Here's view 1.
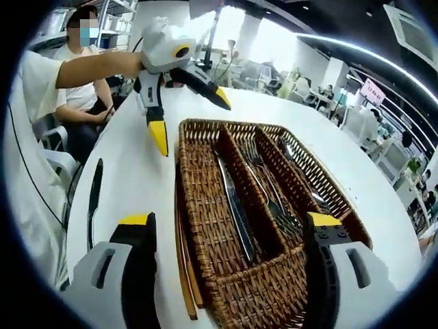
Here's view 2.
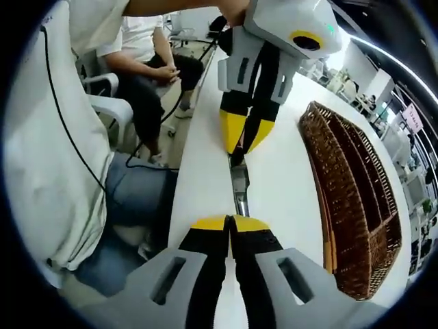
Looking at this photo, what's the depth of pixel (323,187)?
Around 6.6 inches
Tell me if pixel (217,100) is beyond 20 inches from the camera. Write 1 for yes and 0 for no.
0
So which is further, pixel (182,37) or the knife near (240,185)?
Pixel (182,37)
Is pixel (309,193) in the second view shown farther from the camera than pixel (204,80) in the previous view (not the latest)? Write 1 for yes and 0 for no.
0
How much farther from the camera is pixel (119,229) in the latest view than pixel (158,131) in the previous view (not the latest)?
4.0 inches
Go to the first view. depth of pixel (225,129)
Around 10.7 inches
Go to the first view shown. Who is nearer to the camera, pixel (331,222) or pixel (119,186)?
Pixel (331,222)
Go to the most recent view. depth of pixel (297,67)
Around 5.1 inches
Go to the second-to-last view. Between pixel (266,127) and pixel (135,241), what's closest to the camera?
Pixel (135,241)
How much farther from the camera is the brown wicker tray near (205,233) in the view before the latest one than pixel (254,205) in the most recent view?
0.8 inches
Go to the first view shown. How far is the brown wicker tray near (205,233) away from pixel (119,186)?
Around 5.7 inches
